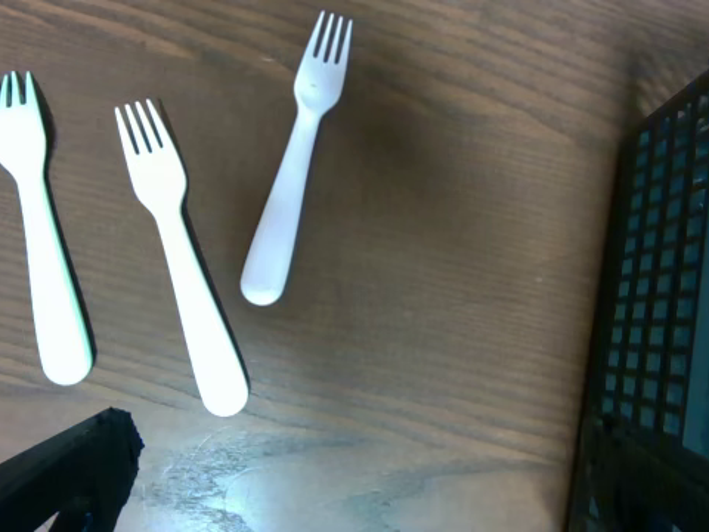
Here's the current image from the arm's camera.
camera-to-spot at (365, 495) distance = 9.6 inches
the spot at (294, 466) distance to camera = 9.5 inches
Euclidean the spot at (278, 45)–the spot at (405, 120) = 3.2 inches
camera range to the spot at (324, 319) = 9.9 inches
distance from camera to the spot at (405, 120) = 10.6 inches
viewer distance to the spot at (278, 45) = 10.5 inches
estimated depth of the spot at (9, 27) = 9.8 inches
